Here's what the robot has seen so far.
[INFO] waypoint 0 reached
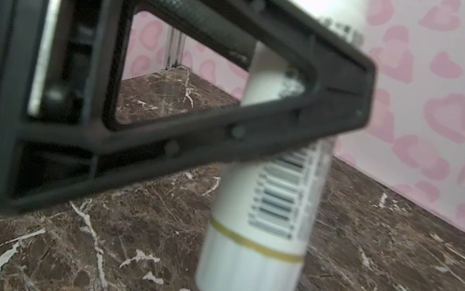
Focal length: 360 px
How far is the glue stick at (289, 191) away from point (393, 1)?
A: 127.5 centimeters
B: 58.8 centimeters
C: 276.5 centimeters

B: 58.8 centimeters

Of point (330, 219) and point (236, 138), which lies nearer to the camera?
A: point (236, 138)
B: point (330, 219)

A: point (236, 138)

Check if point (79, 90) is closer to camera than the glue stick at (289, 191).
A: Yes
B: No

A: Yes

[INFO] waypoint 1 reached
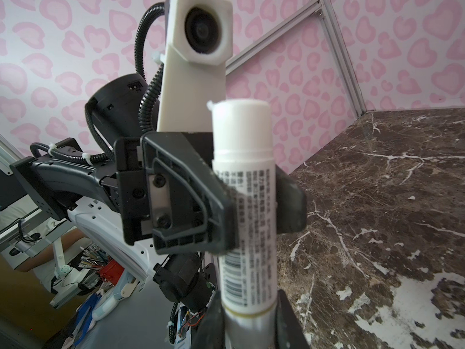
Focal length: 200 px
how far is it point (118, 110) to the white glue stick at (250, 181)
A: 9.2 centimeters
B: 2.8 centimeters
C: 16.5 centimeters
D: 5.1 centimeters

C: 16.5 centimeters

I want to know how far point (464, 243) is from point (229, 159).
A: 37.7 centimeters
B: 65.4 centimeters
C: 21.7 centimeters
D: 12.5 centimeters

A: 37.7 centimeters

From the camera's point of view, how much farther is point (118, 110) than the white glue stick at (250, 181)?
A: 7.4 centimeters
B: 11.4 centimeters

B: 11.4 centimeters

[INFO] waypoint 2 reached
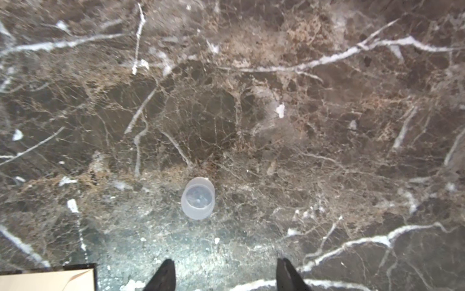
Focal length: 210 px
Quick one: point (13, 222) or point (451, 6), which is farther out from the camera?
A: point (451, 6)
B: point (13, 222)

A: point (451, 6)

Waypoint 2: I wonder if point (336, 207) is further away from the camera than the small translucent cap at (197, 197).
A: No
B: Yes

B: Yes

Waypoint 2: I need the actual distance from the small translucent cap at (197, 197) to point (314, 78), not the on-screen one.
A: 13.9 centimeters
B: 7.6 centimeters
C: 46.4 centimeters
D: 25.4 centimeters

A: 13.9 centimeters

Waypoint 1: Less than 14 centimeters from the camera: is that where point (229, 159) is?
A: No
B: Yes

B: Yes

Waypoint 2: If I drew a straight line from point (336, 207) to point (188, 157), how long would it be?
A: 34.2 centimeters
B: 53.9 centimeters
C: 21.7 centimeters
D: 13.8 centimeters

D: 13.8 centimeters

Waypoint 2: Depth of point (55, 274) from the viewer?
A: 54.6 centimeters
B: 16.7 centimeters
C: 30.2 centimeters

B: 16.7 centimeters

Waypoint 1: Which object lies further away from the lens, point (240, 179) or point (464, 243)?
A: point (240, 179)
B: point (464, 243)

B: point (464, 243)

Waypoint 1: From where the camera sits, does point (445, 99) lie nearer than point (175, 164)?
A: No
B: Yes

A: No

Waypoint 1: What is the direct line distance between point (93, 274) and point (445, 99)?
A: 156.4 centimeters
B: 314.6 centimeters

A: 156.4 centimeters

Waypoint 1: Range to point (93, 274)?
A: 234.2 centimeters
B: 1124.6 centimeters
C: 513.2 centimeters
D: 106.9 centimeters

D: 106.9 centimeters

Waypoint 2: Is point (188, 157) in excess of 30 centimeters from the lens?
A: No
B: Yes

A: No

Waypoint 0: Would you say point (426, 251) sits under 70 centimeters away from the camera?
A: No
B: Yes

B: Yes

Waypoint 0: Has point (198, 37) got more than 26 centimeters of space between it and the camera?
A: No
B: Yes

A: No

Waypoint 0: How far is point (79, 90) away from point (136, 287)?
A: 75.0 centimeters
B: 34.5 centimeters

B: 34.5 centimeters

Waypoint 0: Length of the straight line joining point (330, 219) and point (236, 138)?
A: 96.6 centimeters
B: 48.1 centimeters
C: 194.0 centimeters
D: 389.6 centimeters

B: 48.1 centimeters

